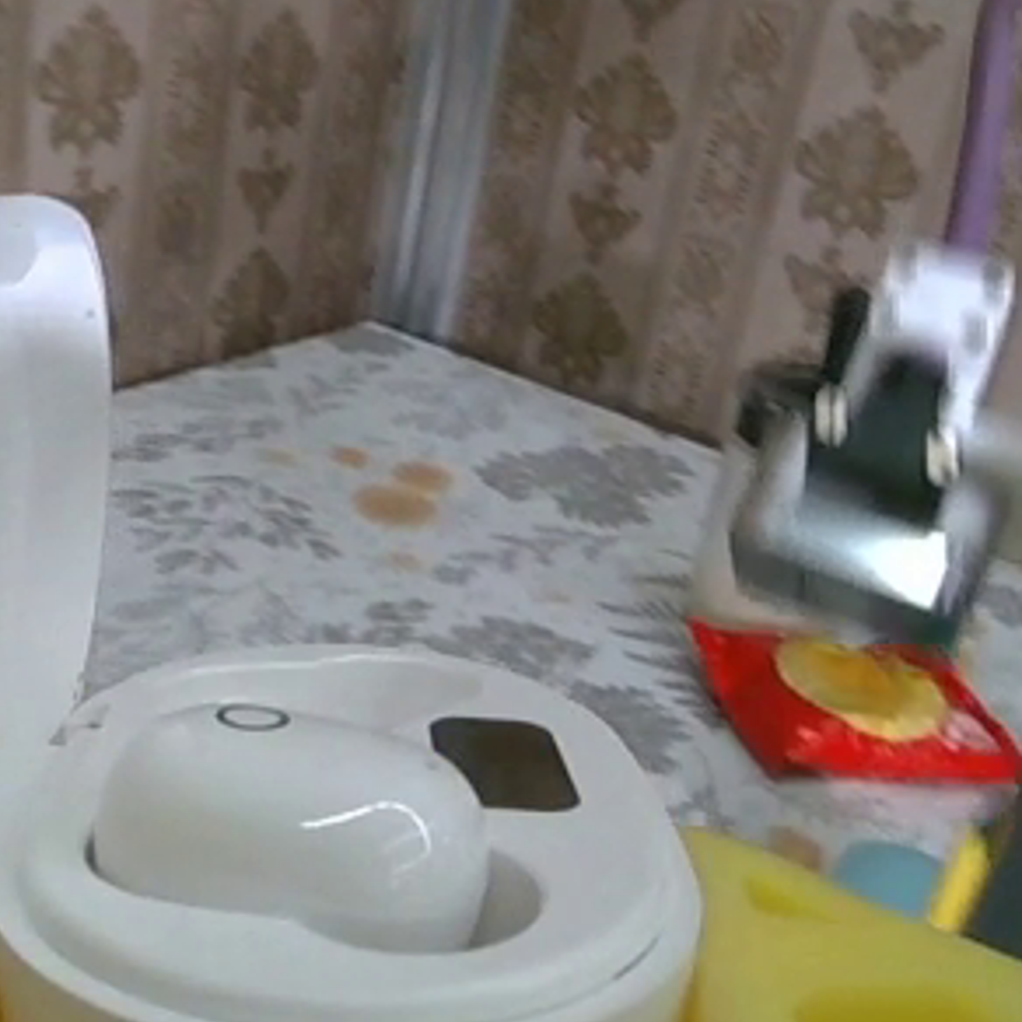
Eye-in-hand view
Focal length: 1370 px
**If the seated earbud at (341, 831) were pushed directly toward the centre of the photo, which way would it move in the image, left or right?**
right

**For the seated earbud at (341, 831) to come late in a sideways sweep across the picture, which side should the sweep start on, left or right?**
right

